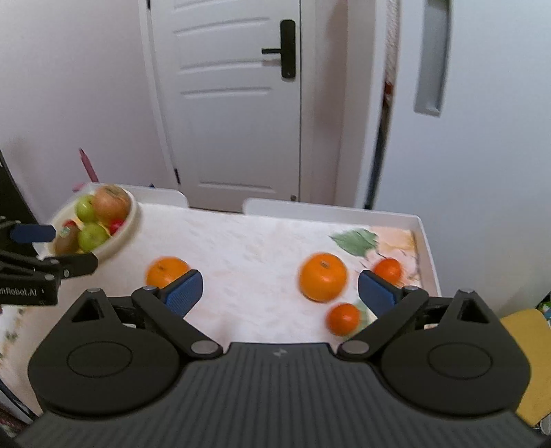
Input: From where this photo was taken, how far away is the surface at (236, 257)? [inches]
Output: Approximately 14 in.
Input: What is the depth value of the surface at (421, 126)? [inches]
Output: Approximately 13 in.
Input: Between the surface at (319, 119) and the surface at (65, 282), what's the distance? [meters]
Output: Approximately 1.14 m.
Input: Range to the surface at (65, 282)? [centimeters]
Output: Approximately 30 cm.
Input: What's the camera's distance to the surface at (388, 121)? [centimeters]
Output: Approximately 35 cm.
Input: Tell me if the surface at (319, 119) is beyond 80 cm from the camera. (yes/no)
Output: Yes.
